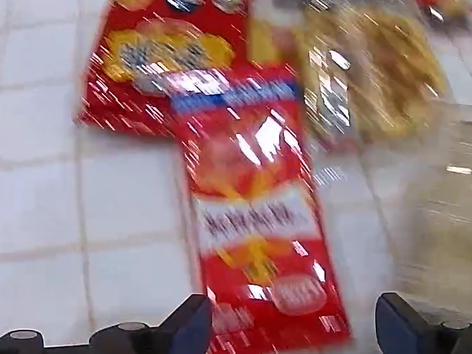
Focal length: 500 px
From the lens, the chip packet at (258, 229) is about 21cm away.
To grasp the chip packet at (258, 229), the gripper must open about 5cm.
